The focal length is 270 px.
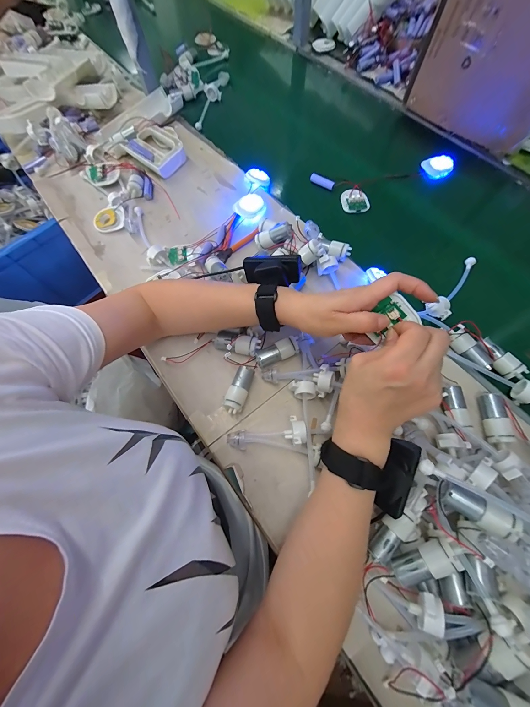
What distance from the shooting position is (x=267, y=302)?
29.8 centimetres

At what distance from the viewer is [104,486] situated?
0.198m

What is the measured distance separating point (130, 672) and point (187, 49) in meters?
1.153

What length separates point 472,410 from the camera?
0.341 m

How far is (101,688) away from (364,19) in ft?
3.818

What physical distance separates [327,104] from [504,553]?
1204 millimetres

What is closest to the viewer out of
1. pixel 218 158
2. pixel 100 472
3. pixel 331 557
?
pixel 100 472

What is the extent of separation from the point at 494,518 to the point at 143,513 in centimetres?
30.7

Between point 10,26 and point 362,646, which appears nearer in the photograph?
point 362,646

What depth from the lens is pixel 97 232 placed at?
47.9cm

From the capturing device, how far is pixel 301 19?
702 mm

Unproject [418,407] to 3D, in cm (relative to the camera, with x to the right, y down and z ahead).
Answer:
(13.1, 4.6, 22.8)

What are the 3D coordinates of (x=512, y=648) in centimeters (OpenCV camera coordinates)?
(19.5, 23.2, 21.0)

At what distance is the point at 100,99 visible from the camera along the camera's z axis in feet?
1.887

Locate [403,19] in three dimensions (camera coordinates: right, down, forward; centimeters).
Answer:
(32.8, -78.8, 63.1)

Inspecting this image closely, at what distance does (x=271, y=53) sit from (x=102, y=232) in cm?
92.2

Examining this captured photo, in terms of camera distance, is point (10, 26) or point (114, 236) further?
point (10, 26)

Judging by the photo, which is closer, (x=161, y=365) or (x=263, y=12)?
(x=161, y=365)

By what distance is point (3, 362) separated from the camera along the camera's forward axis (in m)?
0.190

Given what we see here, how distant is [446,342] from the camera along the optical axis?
22.0 centimetres

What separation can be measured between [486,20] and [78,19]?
1.095 m

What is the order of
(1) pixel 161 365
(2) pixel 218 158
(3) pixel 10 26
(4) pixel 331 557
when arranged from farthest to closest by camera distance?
(3) pixel 10 26 > (2) pixel 218 158 > (1) pixel 161 365 > (4) pixel 331 557

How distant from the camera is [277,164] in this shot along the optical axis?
0.851m
